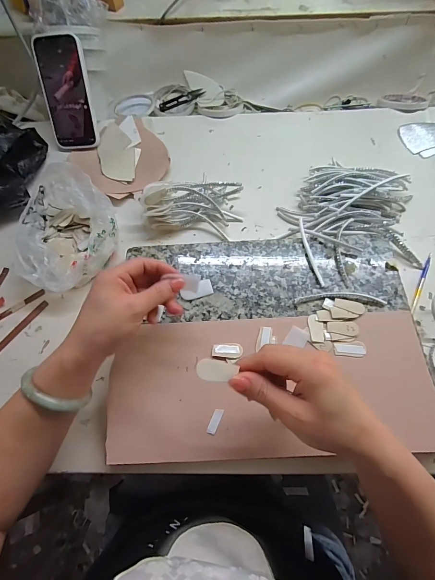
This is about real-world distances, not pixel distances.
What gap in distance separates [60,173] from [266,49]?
46.2 centimetres

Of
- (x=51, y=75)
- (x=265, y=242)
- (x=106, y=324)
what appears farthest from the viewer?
(x=51, y=75)

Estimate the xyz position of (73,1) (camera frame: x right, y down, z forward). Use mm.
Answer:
(-239, -478, 492)

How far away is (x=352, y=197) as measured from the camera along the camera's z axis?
0.448 metres

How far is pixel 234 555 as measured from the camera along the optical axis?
0.950ft

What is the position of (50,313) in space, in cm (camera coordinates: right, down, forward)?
(-24.2, 3.4, 43.1)

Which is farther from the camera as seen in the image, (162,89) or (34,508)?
(34,508)

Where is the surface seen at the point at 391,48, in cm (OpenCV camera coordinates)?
(33.5, -46.6, 57.2)

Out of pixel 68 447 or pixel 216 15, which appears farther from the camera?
pixel 216 15

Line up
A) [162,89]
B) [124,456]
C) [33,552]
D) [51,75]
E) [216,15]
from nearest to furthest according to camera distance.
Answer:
[124,456] → [51,75] → [216,15] → [162,89] → [33,552]

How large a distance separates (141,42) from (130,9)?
0.054m

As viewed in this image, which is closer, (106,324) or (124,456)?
(106,324)

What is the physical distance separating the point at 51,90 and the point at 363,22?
1.909ft

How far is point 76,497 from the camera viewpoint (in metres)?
0.932

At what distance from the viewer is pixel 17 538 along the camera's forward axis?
882mm

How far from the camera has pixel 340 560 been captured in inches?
14.92

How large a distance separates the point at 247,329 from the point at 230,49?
0.568 meters

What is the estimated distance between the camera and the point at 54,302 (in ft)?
1.434

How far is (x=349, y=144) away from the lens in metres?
0.532

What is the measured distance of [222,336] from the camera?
374 mm

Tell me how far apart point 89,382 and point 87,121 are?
0.471 metres

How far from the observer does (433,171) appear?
1.627ft

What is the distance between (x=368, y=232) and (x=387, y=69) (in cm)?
40.9
